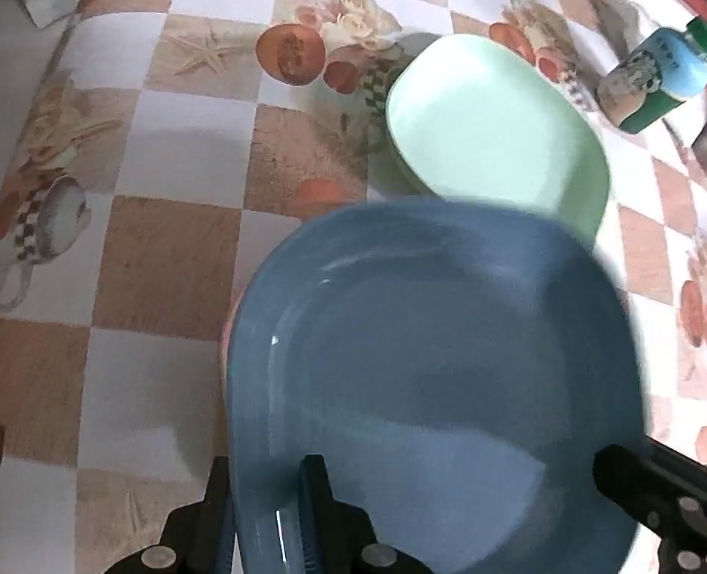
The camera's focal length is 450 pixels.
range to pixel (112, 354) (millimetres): 174
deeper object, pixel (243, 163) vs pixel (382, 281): pixel (243, 163)
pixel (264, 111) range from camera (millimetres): 222
